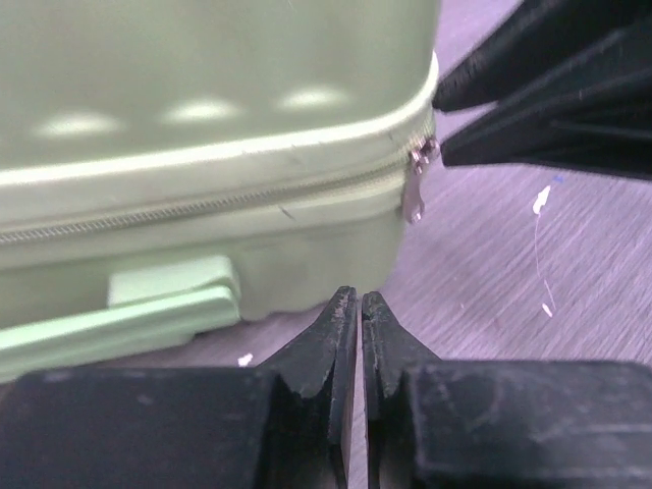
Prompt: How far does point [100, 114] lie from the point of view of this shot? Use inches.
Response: 4.7 inches.

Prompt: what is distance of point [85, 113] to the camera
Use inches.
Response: 4.7 inches.

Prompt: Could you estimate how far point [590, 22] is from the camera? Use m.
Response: 0.130 metres.

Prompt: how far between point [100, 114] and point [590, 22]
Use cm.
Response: 14.5 centimetres.

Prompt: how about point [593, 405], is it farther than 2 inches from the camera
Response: No.

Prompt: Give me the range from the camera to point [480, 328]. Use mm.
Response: 258 millimetres.

